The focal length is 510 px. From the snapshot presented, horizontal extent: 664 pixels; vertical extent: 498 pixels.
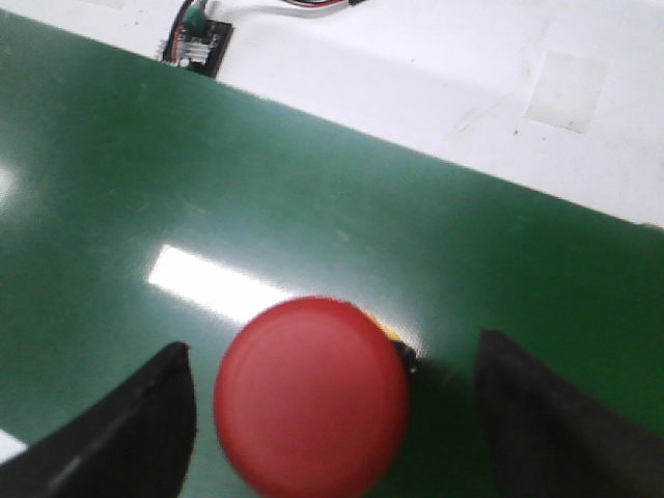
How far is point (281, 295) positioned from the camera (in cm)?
18.1

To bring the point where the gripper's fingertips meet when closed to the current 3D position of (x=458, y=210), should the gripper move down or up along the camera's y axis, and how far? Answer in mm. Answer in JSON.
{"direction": "up", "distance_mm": 41}

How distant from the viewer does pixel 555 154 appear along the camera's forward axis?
25.2cm

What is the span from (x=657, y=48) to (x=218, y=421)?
0.28 m

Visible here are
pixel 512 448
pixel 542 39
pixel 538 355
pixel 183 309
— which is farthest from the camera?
pixel 542 39

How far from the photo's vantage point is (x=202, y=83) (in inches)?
8.23

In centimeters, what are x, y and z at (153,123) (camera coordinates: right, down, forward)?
(-7.1, -4.6, 20.8)

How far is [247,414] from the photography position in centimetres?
9.6

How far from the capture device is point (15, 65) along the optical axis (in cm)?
22.5

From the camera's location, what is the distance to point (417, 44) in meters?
0.28

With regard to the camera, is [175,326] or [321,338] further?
[175,326]

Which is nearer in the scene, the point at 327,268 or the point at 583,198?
the point at 327,268

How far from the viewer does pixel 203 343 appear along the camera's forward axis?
18.0cm

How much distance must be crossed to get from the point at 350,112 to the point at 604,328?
16.4 centimetres

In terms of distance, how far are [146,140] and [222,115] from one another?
0.106 feet

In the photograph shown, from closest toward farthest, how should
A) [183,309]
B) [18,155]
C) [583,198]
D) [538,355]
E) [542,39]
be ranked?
1. [538,355]
2. [183,309]
3. [18,155]
4. [583,198]
5. [542,39]

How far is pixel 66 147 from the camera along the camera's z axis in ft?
0.69

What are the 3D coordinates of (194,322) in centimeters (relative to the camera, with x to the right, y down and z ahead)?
(-4.8, 3.0, 18.3)

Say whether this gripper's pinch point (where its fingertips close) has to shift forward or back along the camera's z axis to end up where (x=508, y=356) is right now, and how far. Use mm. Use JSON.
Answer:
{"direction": "back", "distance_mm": 17}

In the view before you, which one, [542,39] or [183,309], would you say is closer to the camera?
[183,309]

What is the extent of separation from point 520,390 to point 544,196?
102mm

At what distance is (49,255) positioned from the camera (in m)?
0.20

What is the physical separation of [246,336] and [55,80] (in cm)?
17.7

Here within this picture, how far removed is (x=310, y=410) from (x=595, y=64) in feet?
0.82

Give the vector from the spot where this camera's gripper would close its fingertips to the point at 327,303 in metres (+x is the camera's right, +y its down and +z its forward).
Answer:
(-0.003, -0.018, -0.013)

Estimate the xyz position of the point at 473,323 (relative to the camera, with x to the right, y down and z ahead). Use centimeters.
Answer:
(4.8, 2.8, 16.9)

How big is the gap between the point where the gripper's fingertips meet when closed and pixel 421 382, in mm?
59
